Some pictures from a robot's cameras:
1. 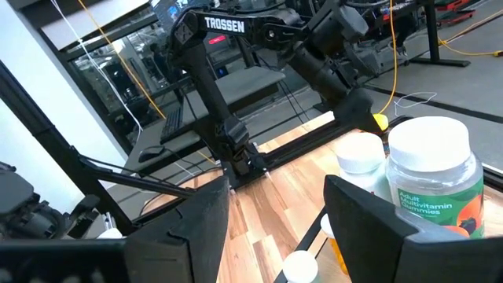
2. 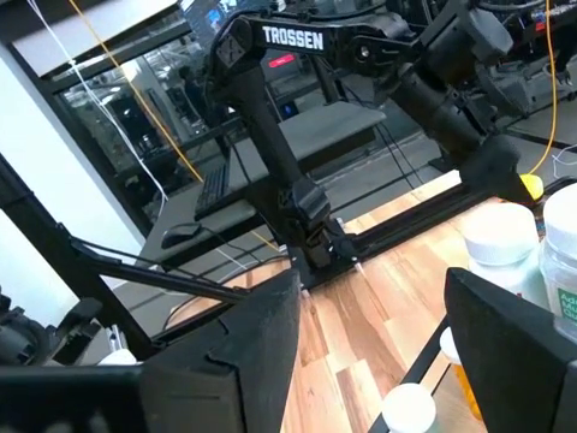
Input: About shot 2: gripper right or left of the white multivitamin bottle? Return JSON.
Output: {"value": "left"}
